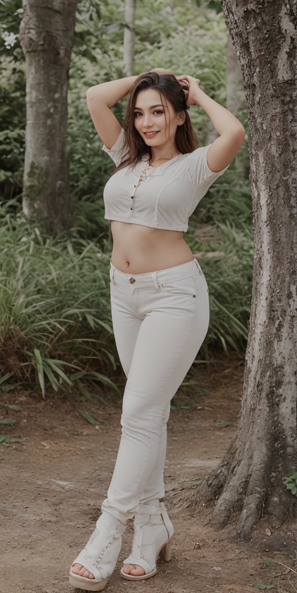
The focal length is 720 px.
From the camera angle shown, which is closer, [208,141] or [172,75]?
[172,75]

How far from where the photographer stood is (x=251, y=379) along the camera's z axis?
344 cm

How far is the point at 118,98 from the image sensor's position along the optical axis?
10.5ft

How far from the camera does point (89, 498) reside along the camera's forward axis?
160 inches

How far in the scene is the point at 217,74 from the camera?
16.6 m

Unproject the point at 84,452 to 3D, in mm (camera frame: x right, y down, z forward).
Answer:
(-428, 1052, 4852)

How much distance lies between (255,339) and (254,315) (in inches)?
4.6

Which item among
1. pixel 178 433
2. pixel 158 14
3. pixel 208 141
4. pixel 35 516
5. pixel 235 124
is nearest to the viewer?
pixel 235 124

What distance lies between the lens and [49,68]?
734 cm

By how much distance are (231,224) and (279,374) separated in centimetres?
677

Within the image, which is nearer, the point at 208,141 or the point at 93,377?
the point at 93,377

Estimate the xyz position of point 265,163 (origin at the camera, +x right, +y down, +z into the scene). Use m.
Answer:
(0.53, -0.61, 3.28)

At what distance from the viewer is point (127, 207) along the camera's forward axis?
296 centimetres

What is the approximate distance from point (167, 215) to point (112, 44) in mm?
16423

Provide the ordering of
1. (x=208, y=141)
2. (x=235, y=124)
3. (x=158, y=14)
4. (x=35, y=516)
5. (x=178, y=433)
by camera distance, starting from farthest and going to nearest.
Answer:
(x=158, y=14) > (x=208, y=141) > (x=178, y=433) > (x=35, y=516) > (x=235, y=124)

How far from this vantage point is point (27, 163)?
7508 millimetres

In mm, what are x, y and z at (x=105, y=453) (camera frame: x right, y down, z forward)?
(-288, 1061, 4875)

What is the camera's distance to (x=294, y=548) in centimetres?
319

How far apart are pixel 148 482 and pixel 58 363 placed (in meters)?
2.51

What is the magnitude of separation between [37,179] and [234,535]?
4.96 metres

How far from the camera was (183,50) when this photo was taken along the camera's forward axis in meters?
17.8

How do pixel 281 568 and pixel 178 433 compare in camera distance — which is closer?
pixel 281 568

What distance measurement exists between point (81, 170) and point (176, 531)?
6.54m
